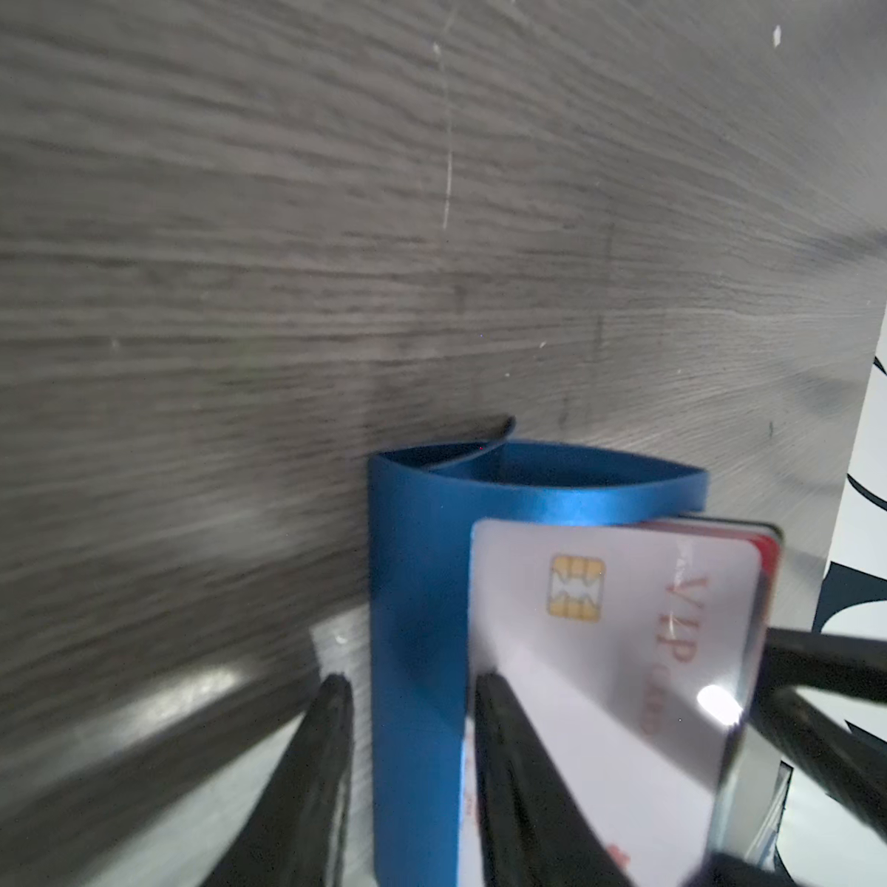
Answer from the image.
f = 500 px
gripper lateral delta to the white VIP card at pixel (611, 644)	3.5 cm right.
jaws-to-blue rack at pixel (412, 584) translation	0.2 cm right, 2.4 cm up, 0.6 cm forward.
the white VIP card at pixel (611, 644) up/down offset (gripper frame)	2.1 cm up.
